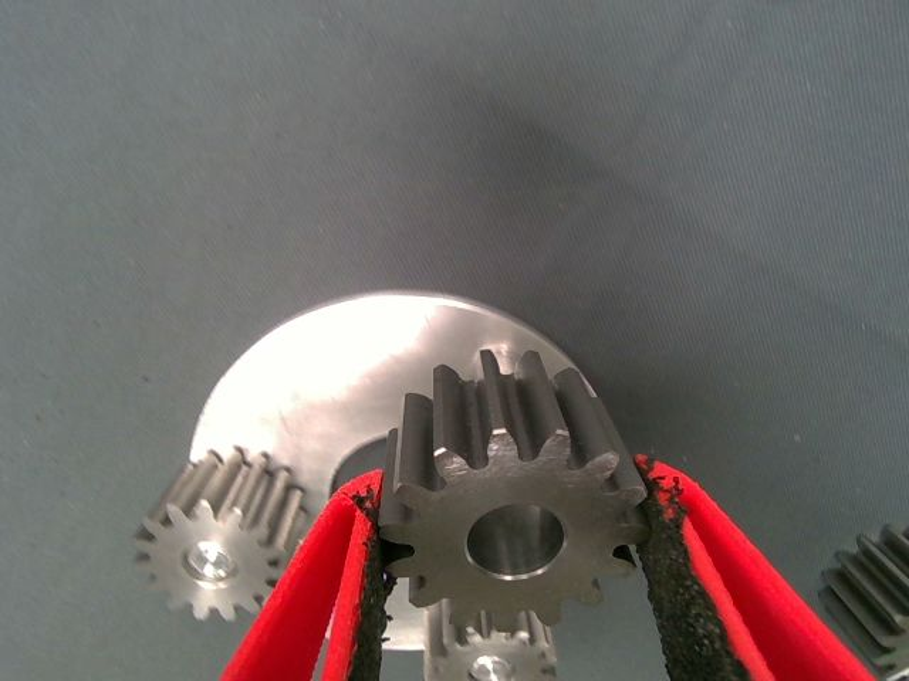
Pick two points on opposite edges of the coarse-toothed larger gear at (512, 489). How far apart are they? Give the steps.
True span ≈ 4.0 cm
Edges: (511, 374), (515, 615)
Span in pixels = √((515 − 511)² + (615 − 374)²) = 241 px
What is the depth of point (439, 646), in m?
0.169
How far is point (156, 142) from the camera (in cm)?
14.1
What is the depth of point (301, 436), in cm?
16.5
